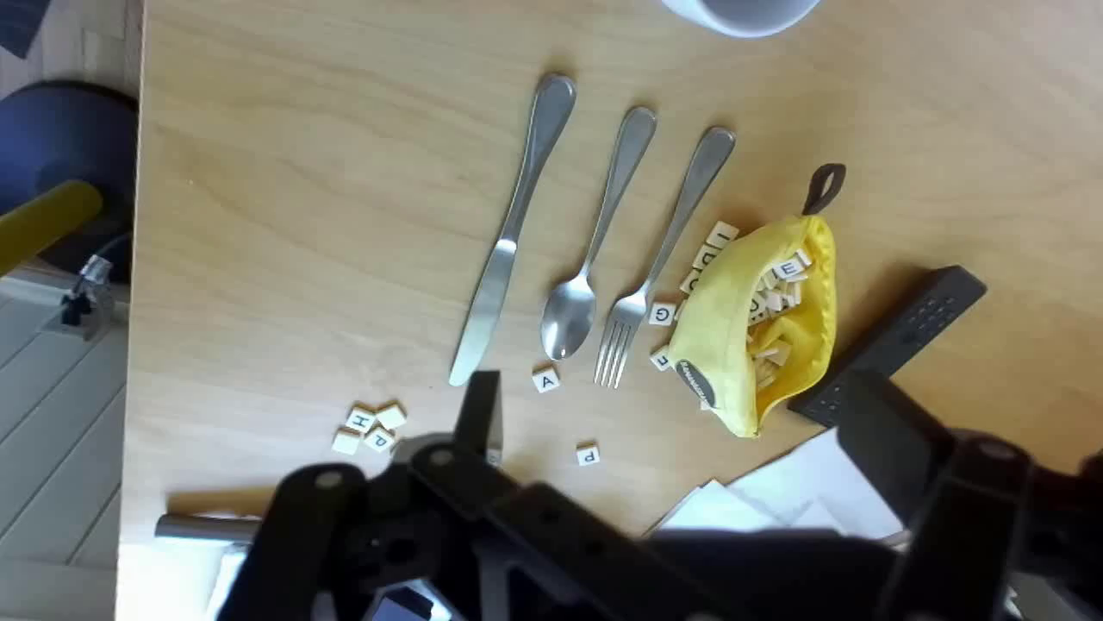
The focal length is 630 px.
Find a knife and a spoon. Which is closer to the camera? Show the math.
Knife: at (553, 102), depth ≈ 41.2 cm
Spoon: at (572, 300), depth ≈ 47.9 cm
Depths: 41.2 < 47.9
Answer: knife
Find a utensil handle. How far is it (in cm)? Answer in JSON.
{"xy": [718, 141], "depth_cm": 43.7}
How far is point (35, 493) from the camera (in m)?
0.84
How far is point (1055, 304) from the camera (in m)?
0.54
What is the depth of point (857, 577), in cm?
8.7
